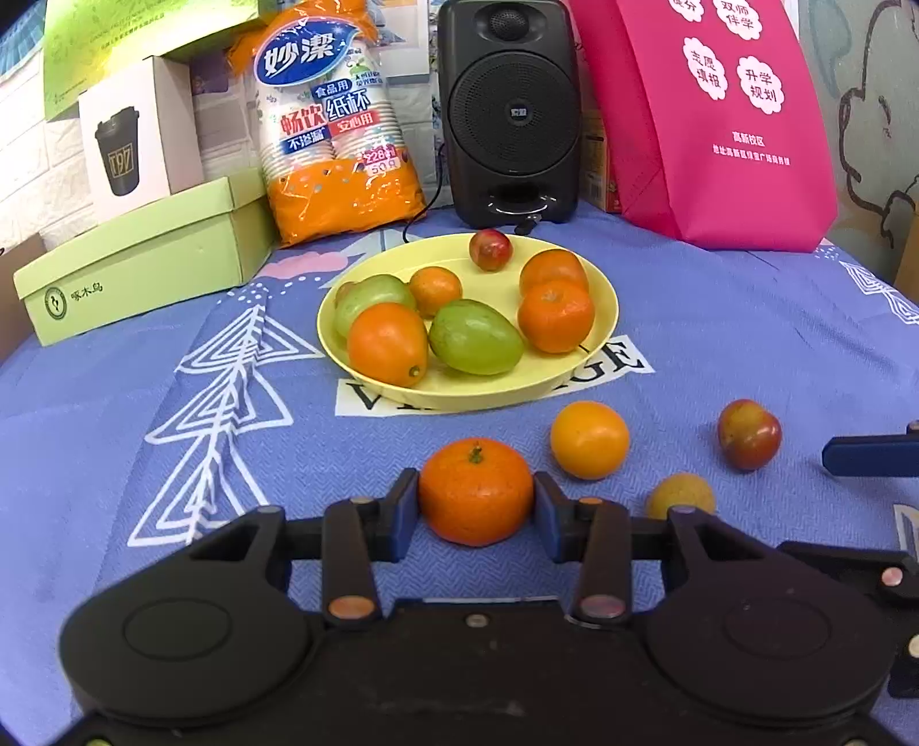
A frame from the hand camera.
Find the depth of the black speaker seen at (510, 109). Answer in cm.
Relative to the camera, the black speaker seen at (510, 109) sits at a depth of 31.6 centimeters.

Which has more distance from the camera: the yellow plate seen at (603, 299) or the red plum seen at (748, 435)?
When the red plum seen at (748, 435) and the yellow plate seen at (603, 299) are compared by camera distance, the farther is the yellow plate.

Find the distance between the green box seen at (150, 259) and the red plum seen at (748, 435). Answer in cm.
The Euclidean distance from the green box seen at (150, 259) to the red plum seen at (748, 435) measures 42.9 centimeters.

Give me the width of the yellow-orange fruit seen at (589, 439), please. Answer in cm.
A grasp on the yellow-orange fruit seen at (589, 439) requires a jaw opening of about 3.2 centimeters.

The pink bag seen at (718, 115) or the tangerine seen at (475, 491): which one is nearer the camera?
Of the pink bag seen at (718, 115) and the tangerine seen at (475, 491), the shallower in depth is the tangerine.

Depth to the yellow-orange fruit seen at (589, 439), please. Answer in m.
From where the picture was taken, the yellow-orange fruit seen at (589, 439) is about 0.160 meters away.

